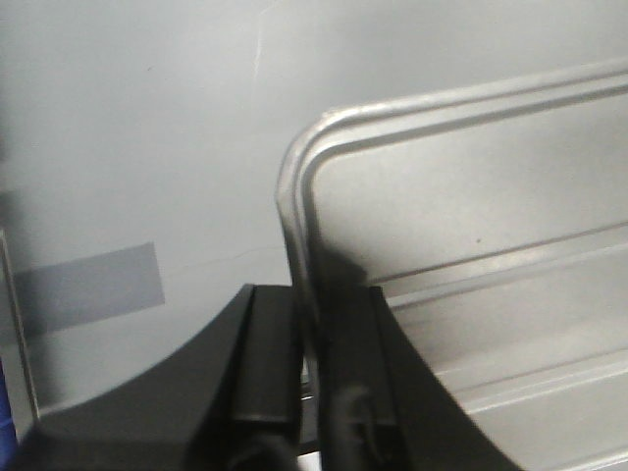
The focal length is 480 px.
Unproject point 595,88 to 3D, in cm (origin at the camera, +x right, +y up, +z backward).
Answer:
(7.8, 3.3, -13.0)

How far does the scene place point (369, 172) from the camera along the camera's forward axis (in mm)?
122

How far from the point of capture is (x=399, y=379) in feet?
0.263

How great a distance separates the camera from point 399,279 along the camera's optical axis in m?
0.126

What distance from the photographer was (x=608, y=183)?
0.133 m

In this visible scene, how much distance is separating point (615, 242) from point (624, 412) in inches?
2.70

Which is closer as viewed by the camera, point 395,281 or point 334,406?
point 334,406

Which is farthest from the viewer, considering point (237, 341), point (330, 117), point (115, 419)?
point (330, 117)

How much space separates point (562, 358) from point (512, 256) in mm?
37

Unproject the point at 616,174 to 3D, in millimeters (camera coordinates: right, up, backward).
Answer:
(86, 11, -134)

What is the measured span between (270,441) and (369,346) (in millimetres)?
25

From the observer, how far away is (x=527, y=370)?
139mm

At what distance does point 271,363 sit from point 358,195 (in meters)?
0.050

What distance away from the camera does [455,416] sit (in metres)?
0.071

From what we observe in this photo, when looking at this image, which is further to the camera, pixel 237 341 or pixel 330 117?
pixel 330 117

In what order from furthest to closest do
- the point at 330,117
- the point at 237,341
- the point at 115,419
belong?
the point at 330,117
the point at 237,341
the point at 115,419

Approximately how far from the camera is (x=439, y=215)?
12.6 centimetres

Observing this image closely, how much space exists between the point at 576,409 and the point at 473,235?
8.3cm

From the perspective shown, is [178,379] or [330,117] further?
[330,117]

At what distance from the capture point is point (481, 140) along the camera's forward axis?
0.416 feet

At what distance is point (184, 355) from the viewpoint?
8.3 cm

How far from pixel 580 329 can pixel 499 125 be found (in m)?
0.066

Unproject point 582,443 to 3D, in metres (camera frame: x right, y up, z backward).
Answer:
(0.104, -0.085, -0.181)
